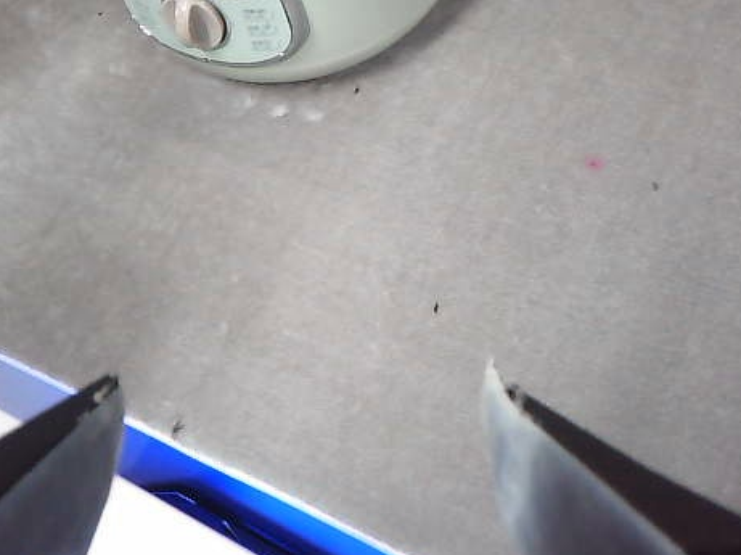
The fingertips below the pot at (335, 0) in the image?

Yes.

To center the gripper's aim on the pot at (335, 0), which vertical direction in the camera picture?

The gripper should go up.

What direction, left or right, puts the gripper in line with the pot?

Pretty sure it's right.

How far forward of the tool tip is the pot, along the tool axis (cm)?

33.5 cm ahead.

